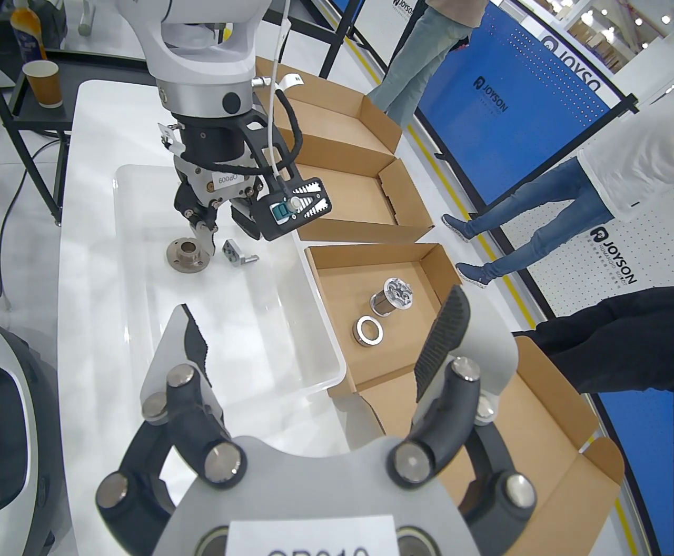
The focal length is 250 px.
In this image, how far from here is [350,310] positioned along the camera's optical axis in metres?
0.429

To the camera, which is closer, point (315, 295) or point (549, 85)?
point (315, 295)

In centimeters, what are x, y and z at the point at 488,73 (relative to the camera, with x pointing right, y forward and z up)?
(116.5, 168.2, 148.8)

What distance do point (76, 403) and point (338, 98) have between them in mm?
783

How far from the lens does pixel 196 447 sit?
0.062 metres

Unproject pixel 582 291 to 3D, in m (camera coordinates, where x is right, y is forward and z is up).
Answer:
(1.586, 1.473, -0.083)

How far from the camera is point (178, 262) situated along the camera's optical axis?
334 mm

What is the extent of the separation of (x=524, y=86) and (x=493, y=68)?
0.927ft

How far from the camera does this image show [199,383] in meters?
0.079

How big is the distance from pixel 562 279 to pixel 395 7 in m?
2.984

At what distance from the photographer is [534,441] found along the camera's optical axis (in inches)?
13.05

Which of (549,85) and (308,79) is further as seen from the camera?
(549,85)

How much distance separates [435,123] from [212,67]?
2.491 meters

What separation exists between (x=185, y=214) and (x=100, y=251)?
0.463 feet

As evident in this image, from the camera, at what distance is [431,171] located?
2.084 metres

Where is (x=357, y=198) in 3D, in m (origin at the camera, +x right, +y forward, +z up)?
(0.065, 0.571, 0.177)

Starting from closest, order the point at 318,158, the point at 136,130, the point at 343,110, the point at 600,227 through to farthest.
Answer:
the point at 136,130 → the point at 318,158 → the point at 343,110 → the point at 600,227

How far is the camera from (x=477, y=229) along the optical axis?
1743mm

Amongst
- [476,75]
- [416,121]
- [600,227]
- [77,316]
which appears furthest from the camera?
[416,121]

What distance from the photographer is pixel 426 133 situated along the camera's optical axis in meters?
2.224

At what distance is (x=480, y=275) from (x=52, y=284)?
2.094 meters

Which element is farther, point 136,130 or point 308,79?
point 308,79

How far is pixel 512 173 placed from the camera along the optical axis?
1.718 metres
